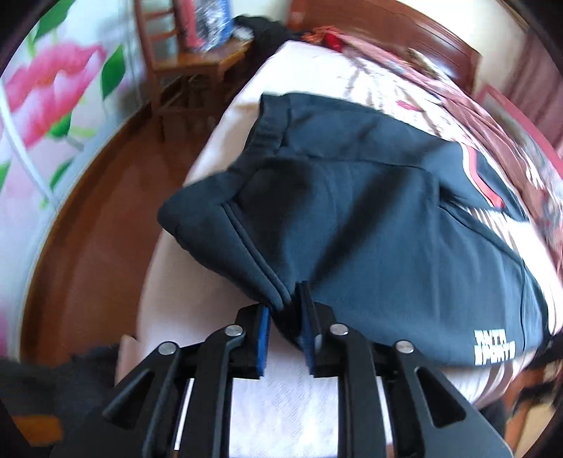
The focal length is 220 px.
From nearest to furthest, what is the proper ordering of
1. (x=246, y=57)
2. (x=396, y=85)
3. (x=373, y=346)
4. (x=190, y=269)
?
(x=373, y=346) → (x=190, y=269) → (x=396, y=85) → (x=246, y=57)

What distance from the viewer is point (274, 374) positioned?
127 millimetres

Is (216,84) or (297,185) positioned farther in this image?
(216,84)

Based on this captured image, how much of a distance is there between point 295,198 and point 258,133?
0.115 m

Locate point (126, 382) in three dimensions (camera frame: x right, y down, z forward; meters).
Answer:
(-0.049, 0.046, 0.043)

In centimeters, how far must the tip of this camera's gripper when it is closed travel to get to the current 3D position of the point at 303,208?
5.6

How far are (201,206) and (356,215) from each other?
115mm

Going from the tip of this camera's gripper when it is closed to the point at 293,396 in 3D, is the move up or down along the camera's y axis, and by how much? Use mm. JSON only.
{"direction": "down", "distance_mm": 76}

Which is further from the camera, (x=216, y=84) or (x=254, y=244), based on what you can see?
(x=216, y=84)

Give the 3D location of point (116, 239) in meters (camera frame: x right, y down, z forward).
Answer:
(-0.651, 0.013, 0.680)

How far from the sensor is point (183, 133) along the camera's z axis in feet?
3.385

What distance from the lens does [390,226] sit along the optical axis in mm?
158

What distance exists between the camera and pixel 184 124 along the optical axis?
3.534 feet

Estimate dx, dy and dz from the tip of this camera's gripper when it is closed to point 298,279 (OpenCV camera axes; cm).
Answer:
(1.0, -1.0, -0.9)

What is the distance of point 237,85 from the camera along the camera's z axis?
88.5cm

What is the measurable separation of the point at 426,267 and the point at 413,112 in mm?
570

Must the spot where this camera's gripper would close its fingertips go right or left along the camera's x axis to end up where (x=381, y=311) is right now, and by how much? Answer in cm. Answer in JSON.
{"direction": "right", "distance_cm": 6.7}

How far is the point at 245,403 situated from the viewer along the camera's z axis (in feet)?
0.369

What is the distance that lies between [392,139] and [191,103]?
120.9 cm

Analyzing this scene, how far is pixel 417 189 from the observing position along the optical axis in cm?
18.4

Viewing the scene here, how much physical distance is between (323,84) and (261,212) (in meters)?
0.477

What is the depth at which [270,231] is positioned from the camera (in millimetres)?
130

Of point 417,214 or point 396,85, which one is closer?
point 417,214

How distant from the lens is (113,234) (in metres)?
0.686

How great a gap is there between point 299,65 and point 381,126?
483 mm

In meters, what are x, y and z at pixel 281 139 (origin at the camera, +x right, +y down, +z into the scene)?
(0.001, -0.102, 0.213)

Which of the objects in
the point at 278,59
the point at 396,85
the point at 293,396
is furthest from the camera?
the point at 396,85
